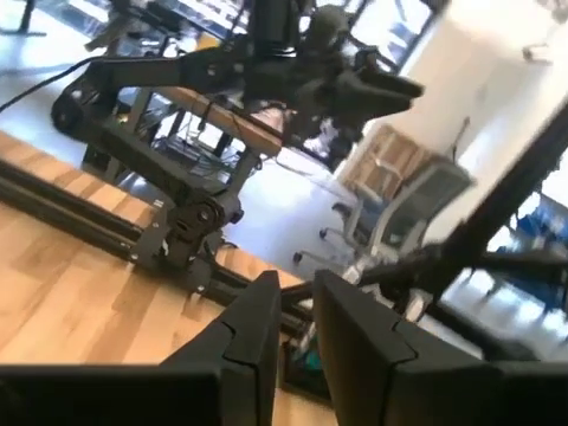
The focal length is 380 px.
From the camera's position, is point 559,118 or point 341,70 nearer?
point 341,70

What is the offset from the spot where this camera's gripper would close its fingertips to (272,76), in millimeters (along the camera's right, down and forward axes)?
(-19, -185, 354)

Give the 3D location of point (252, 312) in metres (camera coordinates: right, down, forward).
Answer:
(-0.006, 0.020, 0.076)

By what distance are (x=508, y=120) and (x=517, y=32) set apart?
0.844 metres

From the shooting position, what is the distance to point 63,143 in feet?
8.025

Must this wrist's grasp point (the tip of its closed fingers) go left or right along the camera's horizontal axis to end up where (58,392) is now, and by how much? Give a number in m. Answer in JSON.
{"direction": "left", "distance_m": 0.025}

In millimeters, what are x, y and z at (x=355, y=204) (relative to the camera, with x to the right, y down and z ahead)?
(475, -59, 2598)

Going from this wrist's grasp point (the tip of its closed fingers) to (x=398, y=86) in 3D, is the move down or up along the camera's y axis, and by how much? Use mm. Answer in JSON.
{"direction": "up", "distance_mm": 161}

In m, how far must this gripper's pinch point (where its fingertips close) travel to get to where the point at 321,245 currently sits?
3.178

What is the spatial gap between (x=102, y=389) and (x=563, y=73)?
4.894m

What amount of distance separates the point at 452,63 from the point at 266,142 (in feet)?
10.544

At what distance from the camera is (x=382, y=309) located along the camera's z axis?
3.14 inches

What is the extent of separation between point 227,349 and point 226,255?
680 mm

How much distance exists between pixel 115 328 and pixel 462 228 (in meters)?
0.488

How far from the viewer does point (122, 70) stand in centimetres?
51.7

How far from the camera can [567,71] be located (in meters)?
3.833

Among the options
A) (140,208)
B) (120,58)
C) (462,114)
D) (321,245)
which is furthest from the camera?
(462,114)

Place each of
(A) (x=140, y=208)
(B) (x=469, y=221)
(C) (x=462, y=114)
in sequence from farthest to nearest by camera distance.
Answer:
(C) (x=462, y=114)
(A) (x=140, y=208)
(B) (x=469, y=221)

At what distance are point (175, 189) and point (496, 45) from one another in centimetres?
444.4

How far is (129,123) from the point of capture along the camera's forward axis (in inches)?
68.68

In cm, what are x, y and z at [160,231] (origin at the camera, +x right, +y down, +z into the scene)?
(-20.3, 3.0, 62.0)

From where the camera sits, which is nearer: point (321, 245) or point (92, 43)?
point (321, 245)

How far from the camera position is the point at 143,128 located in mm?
2292

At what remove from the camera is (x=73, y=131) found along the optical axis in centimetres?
54.6

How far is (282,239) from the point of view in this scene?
2.975 m

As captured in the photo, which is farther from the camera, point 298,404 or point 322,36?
point 298,404

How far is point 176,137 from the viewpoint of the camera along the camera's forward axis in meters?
2.885
